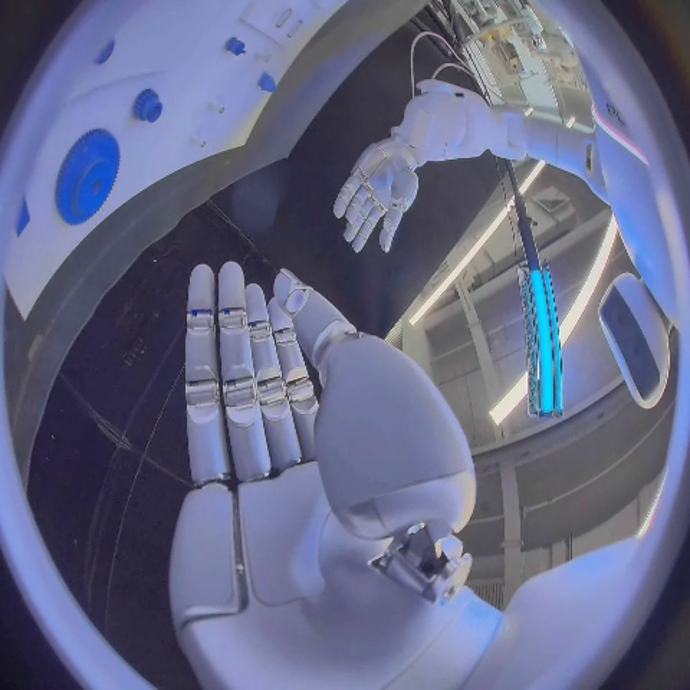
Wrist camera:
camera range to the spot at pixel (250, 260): 31.6 inches
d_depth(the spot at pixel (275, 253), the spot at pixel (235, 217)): 5.8 inches
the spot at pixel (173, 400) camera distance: 21.0 inches
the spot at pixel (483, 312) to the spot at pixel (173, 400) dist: 135.9 inches
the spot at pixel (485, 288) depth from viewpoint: 100.6 inches
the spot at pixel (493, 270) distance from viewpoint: 101.0 inches
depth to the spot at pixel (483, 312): 96.7 inches
